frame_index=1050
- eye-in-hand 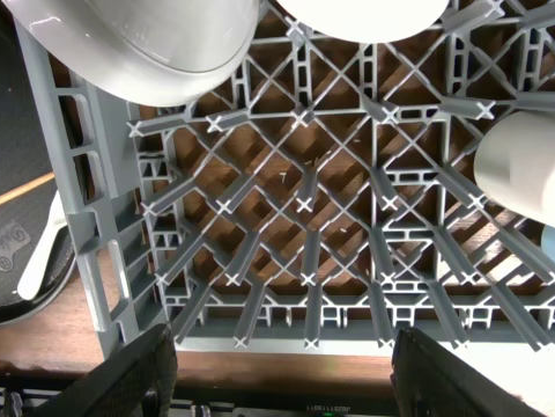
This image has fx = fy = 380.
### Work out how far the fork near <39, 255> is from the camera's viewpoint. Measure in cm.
Somewhere near 36.8 cm.

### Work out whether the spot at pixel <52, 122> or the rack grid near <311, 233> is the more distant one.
the rack grid near <311, 233>

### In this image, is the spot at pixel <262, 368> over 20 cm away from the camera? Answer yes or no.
yes

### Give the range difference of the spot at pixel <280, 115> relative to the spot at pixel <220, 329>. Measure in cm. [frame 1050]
Close to -6.4 cm.

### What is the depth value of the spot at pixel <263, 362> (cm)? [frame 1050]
Around 37.6 cm.

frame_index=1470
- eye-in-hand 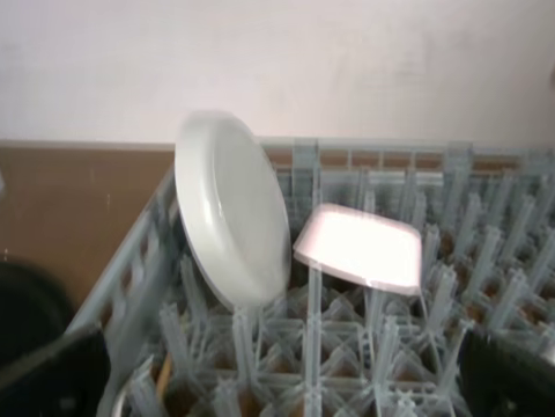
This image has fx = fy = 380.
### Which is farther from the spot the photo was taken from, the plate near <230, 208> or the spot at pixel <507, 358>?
I'd go with the plate near <230, 208>.

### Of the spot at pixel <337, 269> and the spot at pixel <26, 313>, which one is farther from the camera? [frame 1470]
The spot at pixel <26, 313> is further away.

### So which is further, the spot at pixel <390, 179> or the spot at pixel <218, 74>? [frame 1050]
The spot at pixel <390, 179> is deeper.

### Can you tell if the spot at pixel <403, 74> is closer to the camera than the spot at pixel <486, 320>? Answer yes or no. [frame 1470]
no

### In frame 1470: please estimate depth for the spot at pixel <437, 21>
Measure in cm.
Looks like 52.6 cm.

